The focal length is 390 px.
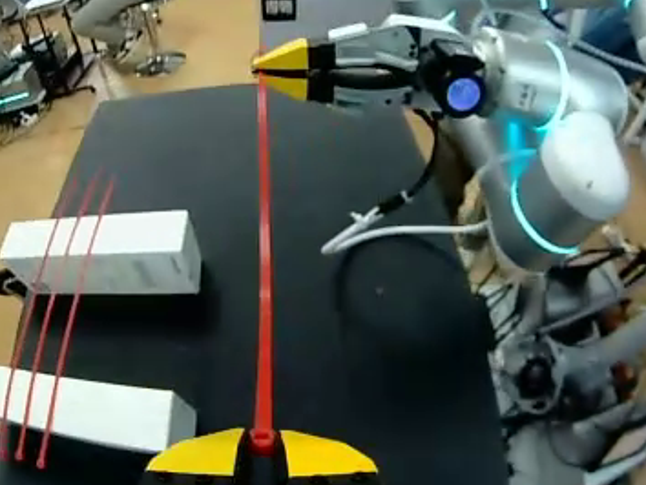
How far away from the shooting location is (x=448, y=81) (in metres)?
0.284

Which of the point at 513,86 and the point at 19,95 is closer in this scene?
the point at 513,86

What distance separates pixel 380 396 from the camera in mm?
453

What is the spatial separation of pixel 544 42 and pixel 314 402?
0.486m

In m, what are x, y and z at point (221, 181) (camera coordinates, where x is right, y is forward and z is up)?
(-0.170, 0.637, 0.106)

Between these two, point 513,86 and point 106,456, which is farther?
point 106,456

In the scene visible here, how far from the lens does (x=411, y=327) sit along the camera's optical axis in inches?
20.14

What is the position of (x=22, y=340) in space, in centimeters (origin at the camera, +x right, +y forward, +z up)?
(-43.3, 42.5, -13.9)

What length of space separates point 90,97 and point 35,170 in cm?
69.3

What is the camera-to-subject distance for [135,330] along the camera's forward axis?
46.9cm

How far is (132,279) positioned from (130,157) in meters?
0.314

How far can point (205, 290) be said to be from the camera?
0.515 m

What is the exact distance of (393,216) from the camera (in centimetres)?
62.0

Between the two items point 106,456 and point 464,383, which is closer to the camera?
point 106,456

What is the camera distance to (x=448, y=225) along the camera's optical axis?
618 millimetres

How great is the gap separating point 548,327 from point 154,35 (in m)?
2.624

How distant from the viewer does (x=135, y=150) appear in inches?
26.55

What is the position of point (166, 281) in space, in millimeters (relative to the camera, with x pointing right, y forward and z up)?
(-203, 475, -51)

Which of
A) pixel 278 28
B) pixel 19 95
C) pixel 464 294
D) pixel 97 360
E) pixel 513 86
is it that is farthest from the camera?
pixel 19 95

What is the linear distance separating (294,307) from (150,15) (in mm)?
2361

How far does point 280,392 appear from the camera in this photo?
0.445 meters

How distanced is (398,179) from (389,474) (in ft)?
1.557

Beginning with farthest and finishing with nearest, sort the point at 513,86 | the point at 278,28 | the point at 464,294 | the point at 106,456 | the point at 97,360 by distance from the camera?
the point at 278,28
the point at 464,294
the point at 97,360
the point at 106,456
the point at 513,86
